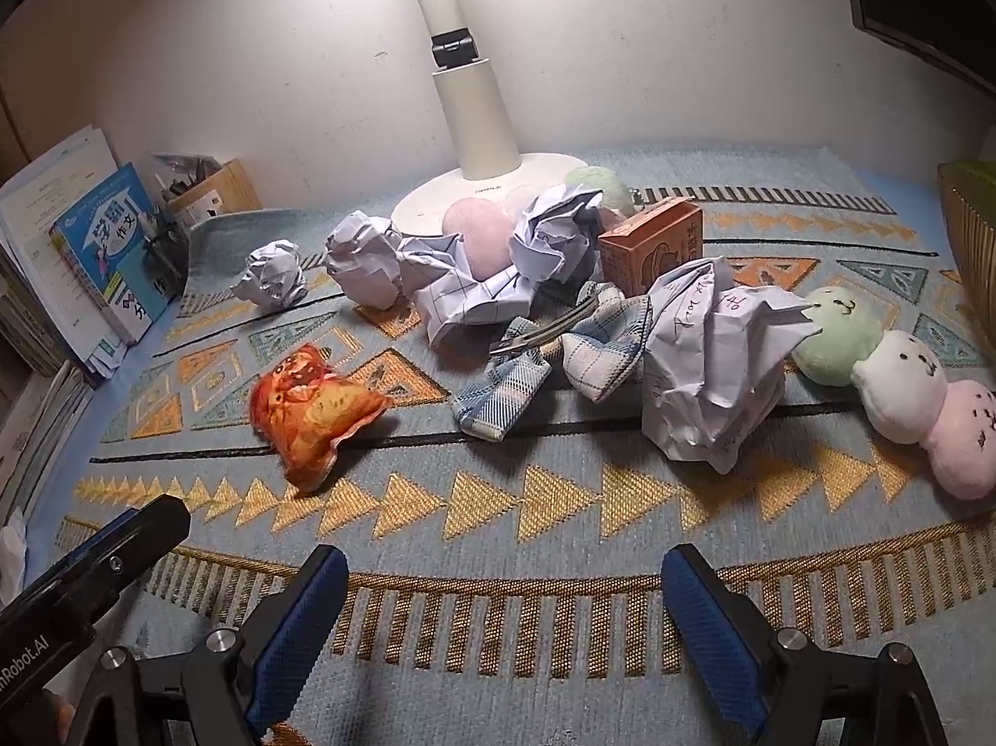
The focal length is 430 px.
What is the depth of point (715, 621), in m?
0.08
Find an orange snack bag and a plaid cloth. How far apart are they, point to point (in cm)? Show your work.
Orange snack bag: at (305, 407), depth ≈ 16.5 cm
Plaid cloth: at (600, 351), depth ≈ 13.6 cm
Offset across the image ≈ 11.5 cm
Depth offset = 16.5 - 13.6 = 2.9 cm
Straight-line distance = √(offset across the image² + depth offset²) = √(11.5² + 2.9²) = 11.9 cm
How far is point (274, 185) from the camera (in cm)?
37.1
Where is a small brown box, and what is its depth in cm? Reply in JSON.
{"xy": [662, 238], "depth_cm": 15.8}
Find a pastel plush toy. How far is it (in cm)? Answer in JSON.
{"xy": [848, 338], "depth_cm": 11.8}
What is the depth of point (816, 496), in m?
0.11
